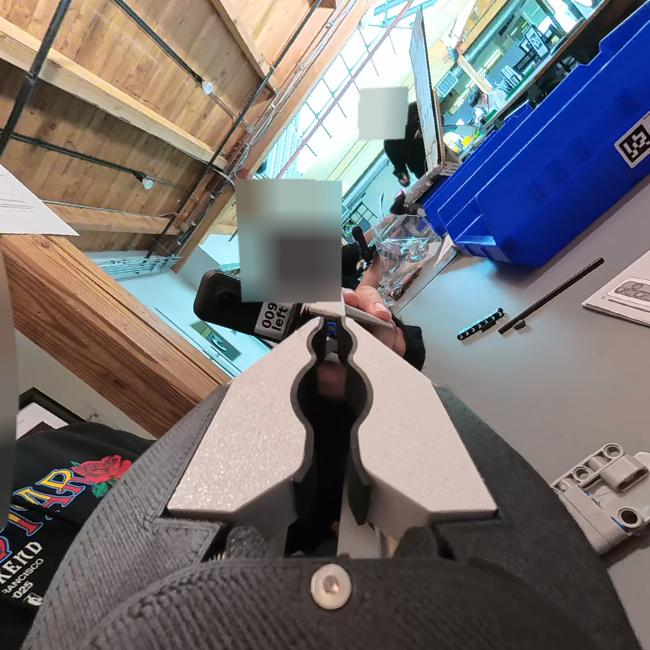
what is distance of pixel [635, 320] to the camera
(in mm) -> 199 mm
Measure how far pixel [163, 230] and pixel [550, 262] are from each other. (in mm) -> 5179 mm
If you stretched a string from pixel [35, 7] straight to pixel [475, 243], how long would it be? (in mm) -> 3394 mm
